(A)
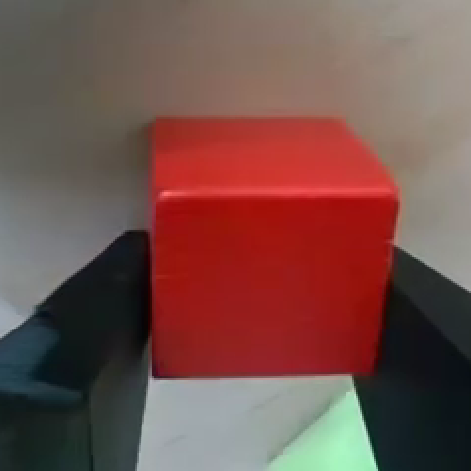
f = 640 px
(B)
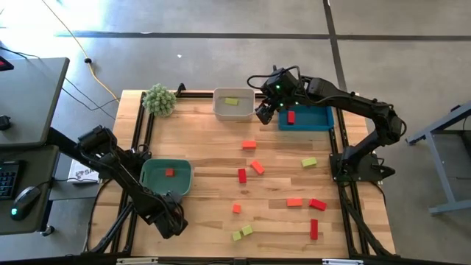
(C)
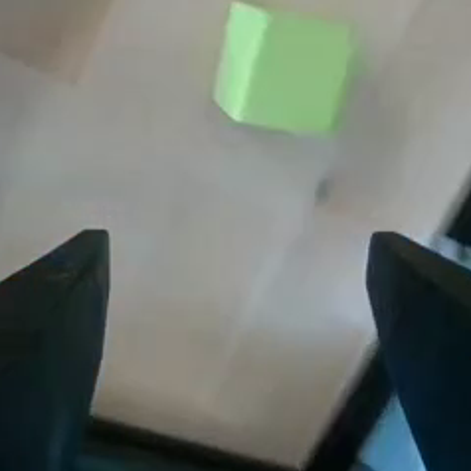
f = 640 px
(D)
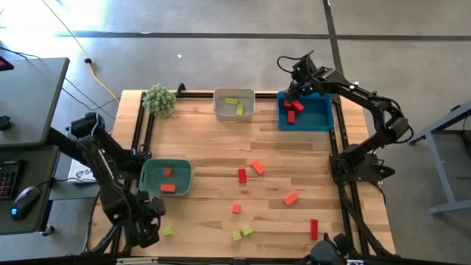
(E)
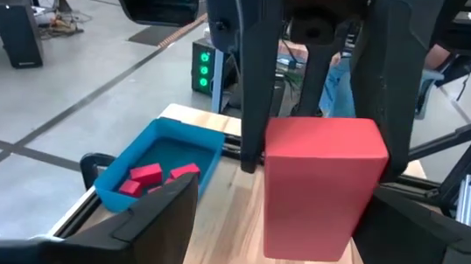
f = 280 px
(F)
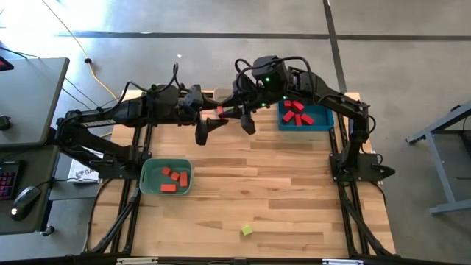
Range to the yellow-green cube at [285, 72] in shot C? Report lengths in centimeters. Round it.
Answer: 17
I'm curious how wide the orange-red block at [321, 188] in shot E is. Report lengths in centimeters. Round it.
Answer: 3
